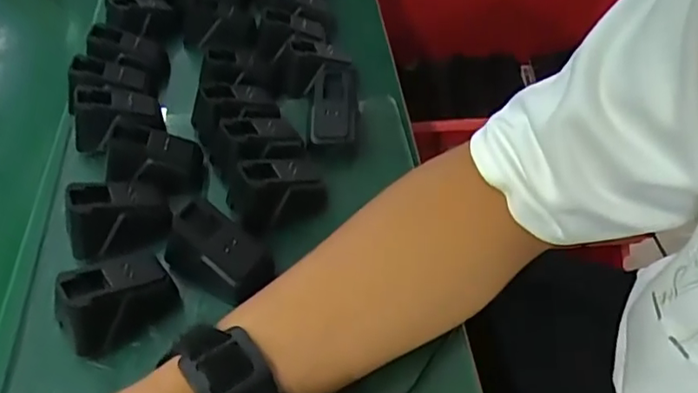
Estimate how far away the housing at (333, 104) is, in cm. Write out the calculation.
Endpoints: (337, 64), (331, 144)
Actual size ≈ 6.4 cm
Size in pixels = √((337 − 331)² + (144 − 64)²) = 80 px
Focal length ≈ 580 px
Depth = focal length × actual size / size in pixels = 580 × 6.4 / 80 = 46.4 cm
